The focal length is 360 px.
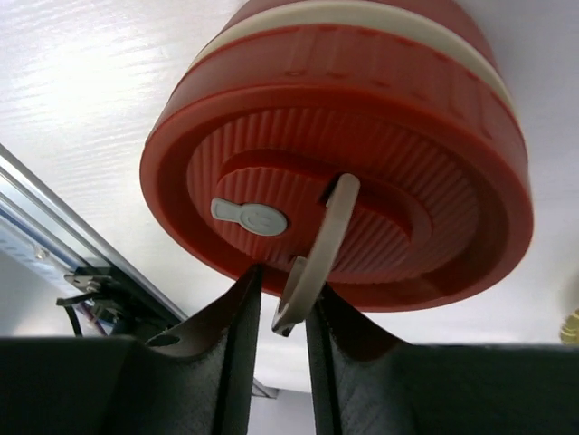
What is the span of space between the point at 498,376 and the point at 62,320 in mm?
556

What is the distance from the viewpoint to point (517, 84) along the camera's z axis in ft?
0.405

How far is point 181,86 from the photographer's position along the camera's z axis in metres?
0.090

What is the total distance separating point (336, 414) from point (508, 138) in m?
0.068

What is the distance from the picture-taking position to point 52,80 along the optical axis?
168 millimetres

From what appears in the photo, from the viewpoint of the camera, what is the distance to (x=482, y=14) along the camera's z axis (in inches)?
4.32

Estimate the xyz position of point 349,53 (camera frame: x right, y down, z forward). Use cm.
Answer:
(1.2, -3.4, 7.1)

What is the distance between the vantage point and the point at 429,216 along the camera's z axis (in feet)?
0.327

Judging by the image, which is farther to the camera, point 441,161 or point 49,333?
point 49,333

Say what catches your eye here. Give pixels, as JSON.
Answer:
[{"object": "raised grey ring handle", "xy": [317, 244]}]

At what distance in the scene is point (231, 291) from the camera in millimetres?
109

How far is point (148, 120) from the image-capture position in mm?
174

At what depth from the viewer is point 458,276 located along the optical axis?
0.118 metres

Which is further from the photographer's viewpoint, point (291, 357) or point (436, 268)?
point (291, 357)

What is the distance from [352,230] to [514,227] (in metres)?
0.042

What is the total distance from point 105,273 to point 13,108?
17.9 cm

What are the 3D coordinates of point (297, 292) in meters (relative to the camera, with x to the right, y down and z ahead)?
(0.002, 0.020, 0.098)

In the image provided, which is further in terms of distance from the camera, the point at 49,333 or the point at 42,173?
the point at 49,333
